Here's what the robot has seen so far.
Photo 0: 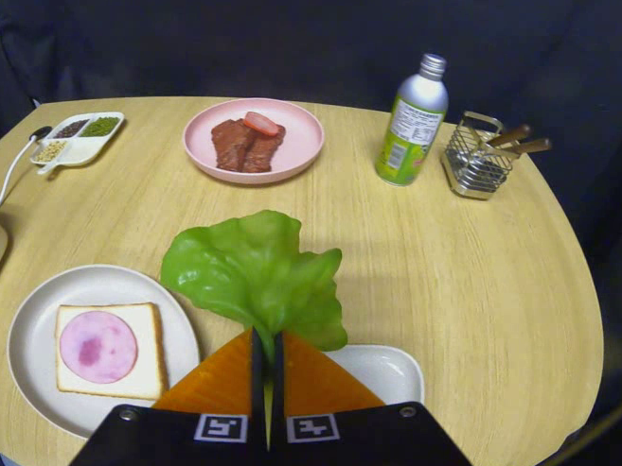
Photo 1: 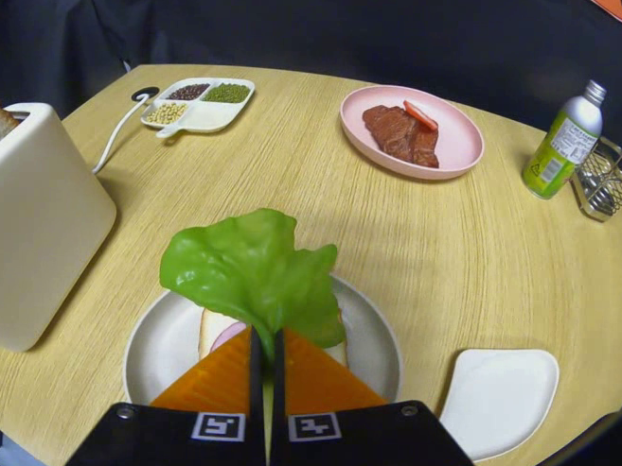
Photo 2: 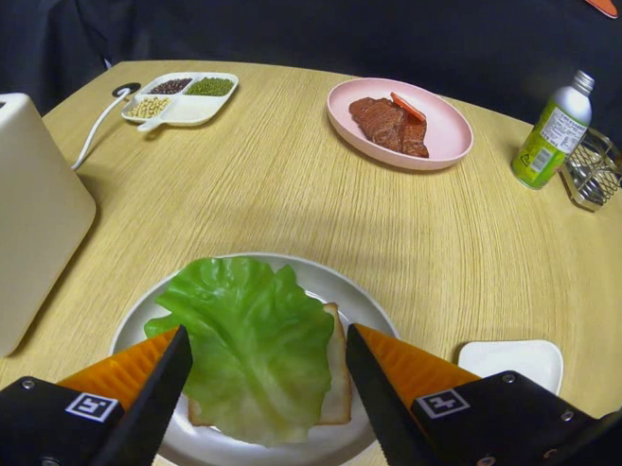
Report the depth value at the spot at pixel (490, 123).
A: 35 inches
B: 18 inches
B
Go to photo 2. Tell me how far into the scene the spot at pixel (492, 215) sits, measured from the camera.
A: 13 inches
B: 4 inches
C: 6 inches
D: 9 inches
A
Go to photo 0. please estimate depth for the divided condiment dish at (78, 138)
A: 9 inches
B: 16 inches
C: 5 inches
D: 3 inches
B
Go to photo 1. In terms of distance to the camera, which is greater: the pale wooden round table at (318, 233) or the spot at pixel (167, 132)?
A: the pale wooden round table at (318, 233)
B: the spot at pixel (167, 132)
B
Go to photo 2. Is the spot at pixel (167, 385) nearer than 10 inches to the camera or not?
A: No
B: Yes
B
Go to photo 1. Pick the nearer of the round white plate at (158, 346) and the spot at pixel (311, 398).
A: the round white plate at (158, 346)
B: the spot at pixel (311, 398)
B
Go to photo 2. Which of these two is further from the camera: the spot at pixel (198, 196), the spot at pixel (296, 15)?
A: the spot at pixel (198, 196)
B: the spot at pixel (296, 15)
B
